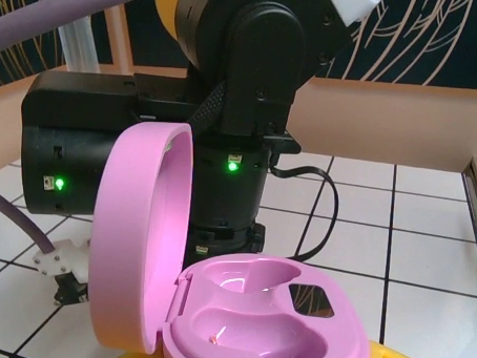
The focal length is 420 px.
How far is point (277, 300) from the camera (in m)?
0.085
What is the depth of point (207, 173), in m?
0.214
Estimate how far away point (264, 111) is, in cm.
18.8
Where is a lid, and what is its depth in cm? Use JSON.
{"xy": [143, 201], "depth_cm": 5.9}
